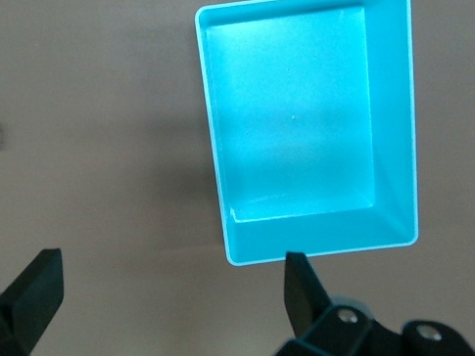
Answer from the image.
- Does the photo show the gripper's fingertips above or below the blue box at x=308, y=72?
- below
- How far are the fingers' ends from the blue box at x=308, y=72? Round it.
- 0.42 meters
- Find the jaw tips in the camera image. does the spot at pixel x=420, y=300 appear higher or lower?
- lower
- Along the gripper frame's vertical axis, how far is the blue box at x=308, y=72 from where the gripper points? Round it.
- up 0.09 meters
